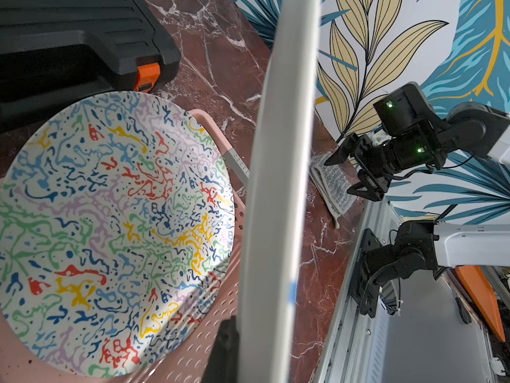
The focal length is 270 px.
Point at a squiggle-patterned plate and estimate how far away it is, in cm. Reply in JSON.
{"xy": [110, 246], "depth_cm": 25.1}
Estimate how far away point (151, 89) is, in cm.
39.8
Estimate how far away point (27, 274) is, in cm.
20.0
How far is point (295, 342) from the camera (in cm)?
40.1
